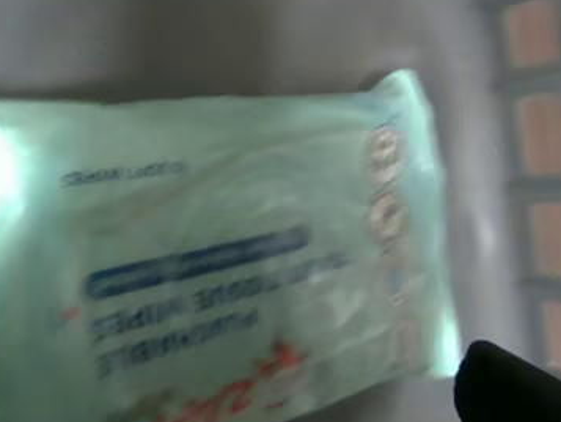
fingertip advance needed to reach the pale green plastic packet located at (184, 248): 0.7 centimetres
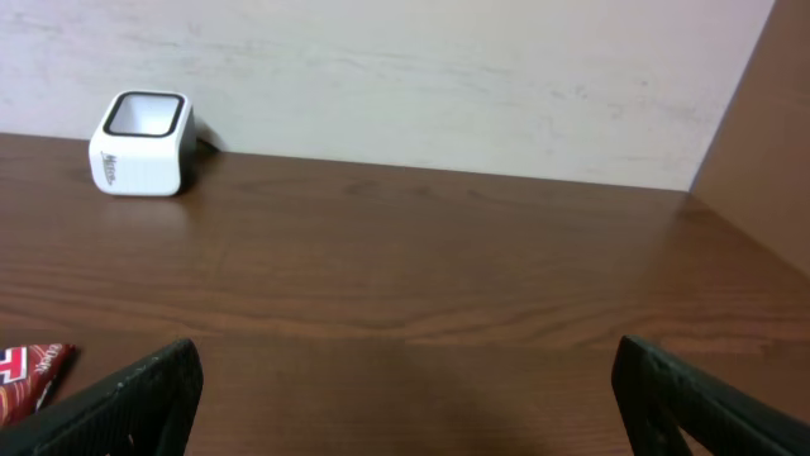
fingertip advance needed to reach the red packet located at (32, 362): 11.2 centimetres
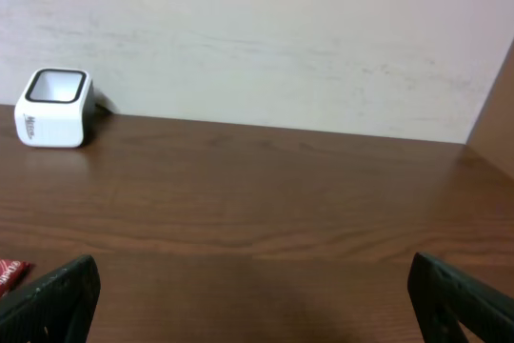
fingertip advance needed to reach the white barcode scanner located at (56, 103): 35.1 centimetres
